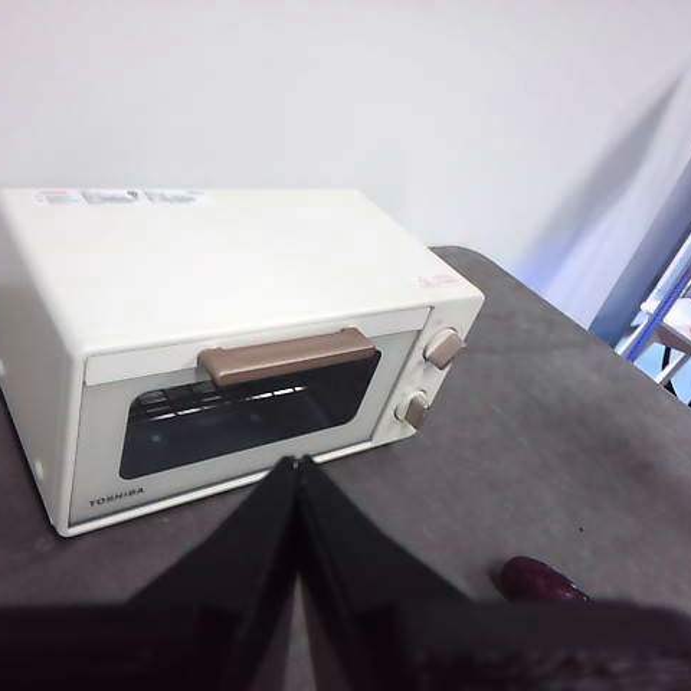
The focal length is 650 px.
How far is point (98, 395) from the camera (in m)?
0.410
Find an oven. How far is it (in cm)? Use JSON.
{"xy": [226, 346], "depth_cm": 43.9}
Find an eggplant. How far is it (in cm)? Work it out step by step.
Position in the image: (543, 579)
Edges: (493, 578), (569, 578)
Apparent size = 569 - 493 = 76 px
True size ≈ 6.5 cm
Distance from the camera = focal length · true size / apparent size = 650 · 6.5 / 76 = 55.6 cm
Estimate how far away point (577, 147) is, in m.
1.211
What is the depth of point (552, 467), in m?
0.739
